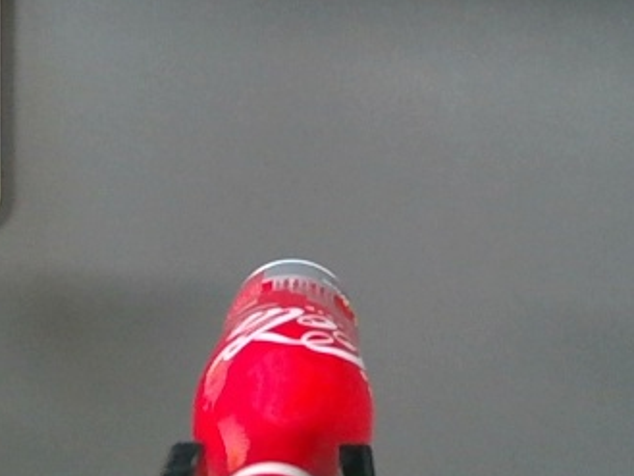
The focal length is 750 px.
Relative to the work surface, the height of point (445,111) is 0 mm.
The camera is 606 mm above the work surface.
